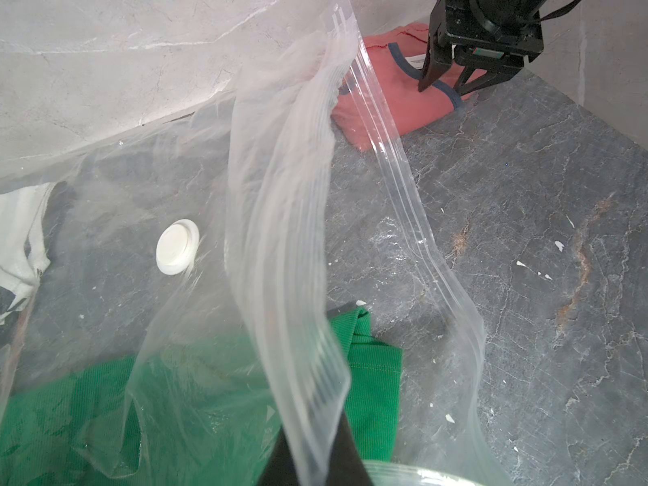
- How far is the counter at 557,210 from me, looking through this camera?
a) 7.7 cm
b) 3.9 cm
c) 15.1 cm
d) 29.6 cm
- d
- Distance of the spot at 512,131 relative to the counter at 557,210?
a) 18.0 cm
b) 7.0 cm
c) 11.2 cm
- c
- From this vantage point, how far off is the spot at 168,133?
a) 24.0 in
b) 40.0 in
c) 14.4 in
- c
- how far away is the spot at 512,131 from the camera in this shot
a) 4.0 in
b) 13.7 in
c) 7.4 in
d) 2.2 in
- b
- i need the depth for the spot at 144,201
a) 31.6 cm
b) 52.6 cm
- a
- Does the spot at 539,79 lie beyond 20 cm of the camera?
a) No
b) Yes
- b
